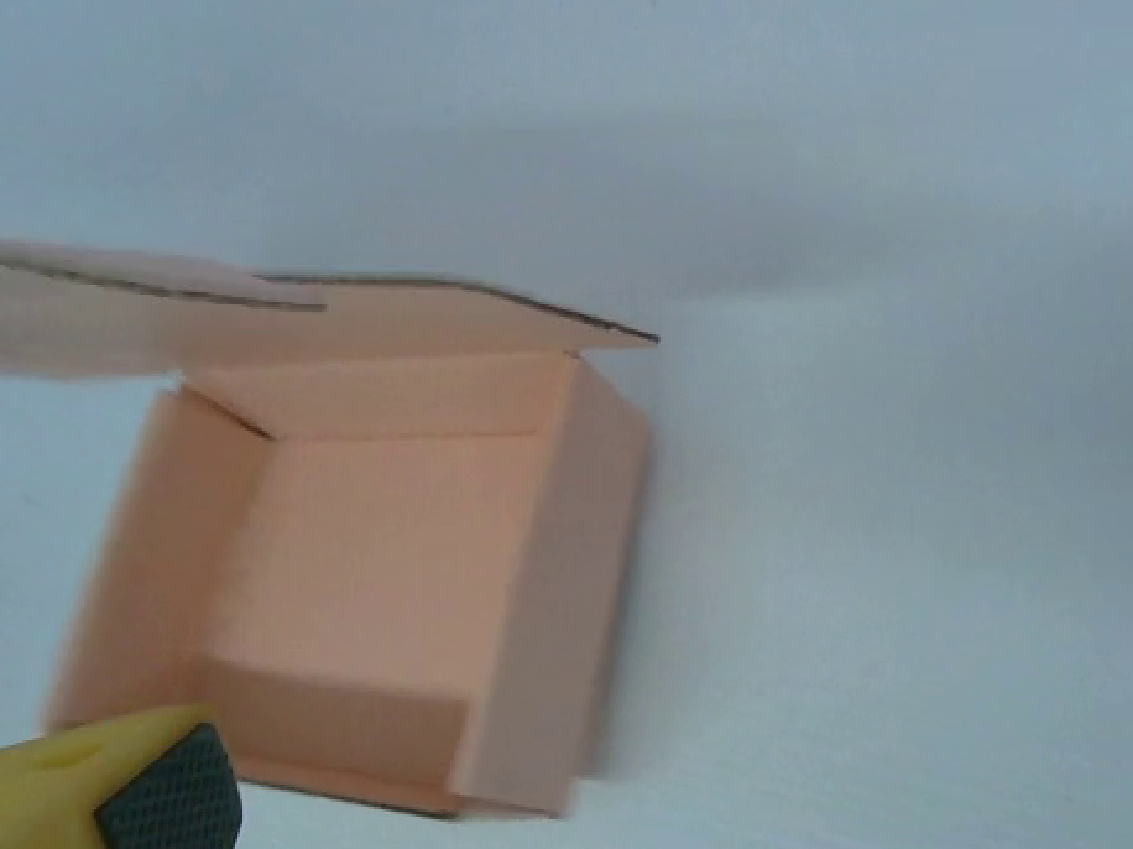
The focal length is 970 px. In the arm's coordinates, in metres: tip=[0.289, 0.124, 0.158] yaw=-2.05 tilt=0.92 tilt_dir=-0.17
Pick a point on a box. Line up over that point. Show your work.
Box: at (364, 550)
Where the gripper would land: (944, 775)
Error right in the picture ≈ -0.163 m
Error up in the picture ≈ 0.064 m
Picture right, in the arm's axes = (cos(yaw), sin(yaw)) = (cos(-2.05), sin(-2.05)) = (-0.461, -0.887)
Picture up, in the arm's axes = (-sin(yaw), cos(yaw)) = (0.887, -0.461)
Move = error right × picture right + error up × picture up = -0.163 × (-0.461, -0.887) + 0.064 × (0.887, -0.461) = (0.132, 0.115) m
New position = tip + move = (0.289, 0.124) + (0.132, 0.115) = (0.421, 0.239) m
Distance to move = √(0.132² + 0.115²) = 0.175 m
Lined up to begin with (within 0.02 m)? 0.175 ≥ 0.02, so no
